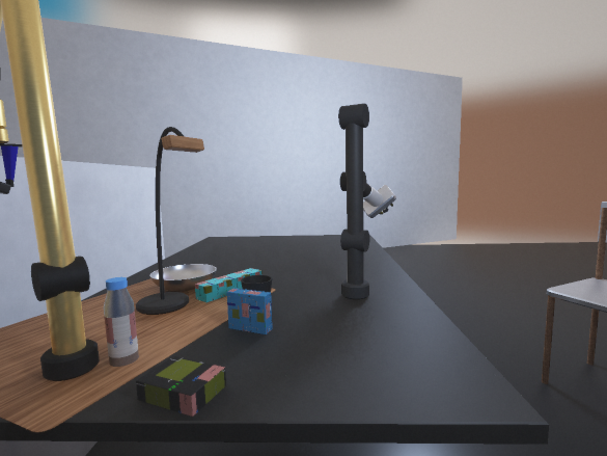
Q1. Which has the lower depth value, the box at pixel (222, 285) or the bottle at pixel (119, 323)?
A1. the bottle

Q2. Find the distance between pixel (564, 393) and the camera. Report lengths in centimeters. A rough figure will do.
A2. approximately 154 centimetres

Q3. I'm trying to tell which is farther from the camera, the bowl at pixel (184, 274) or pixel (181, 369).
A3. the bowl at pixel (184, 274)

Q4. Relative to pixel (111, 338), how far back does pixel (469, 453) sit in centimeters? A rough figure will do.
A4. approximately 67 centimetres

Q5. how far is the bottle at pixel (119, 323) from the bowl at pixel (184, 274) in real life
Report lengths in centimeters. A rough figure will do.
A5. approximately 50 centimetres

Q6. What's the depth to pixel (107, 333) in centimeters? A rough figure will do.
A6. approximately 55 centimetres

Q7. Length of the straight line joining the box at pixel (222, 285) and pixel (181, 369) in centimeters? A rough figure will do.
A7. approximately 39 centimetres

Q8. Can you tell if pixel (33, 114) is more than 22 centimetres away from the camera? Answer yes or no.
A8. yes

